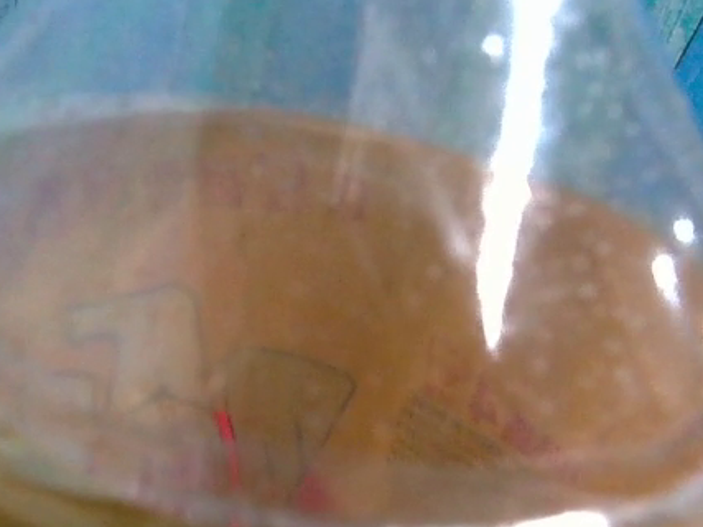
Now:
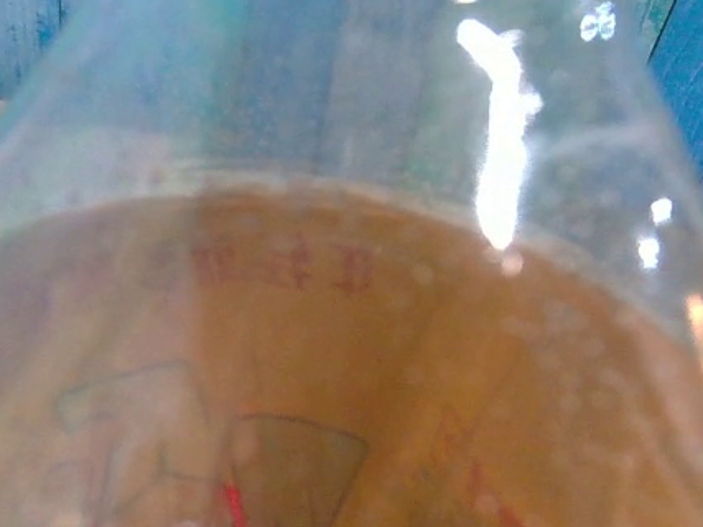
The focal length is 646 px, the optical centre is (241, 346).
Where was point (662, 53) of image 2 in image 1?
[689, 62]
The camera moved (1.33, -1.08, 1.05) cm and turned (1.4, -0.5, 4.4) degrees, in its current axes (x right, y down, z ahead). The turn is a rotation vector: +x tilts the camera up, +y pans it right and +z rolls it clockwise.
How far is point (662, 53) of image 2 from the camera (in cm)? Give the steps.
In image 1: (689, 62)
Lens distortion: small
With the camera's turn undone = (689, 62) rotated by (-1.4, 0.5, -4.4) degrees = (670, 46)
Shift in x = 670 − 662 = 8 px, too small to triangulate
Depth by eye ≈ 49.2 cm
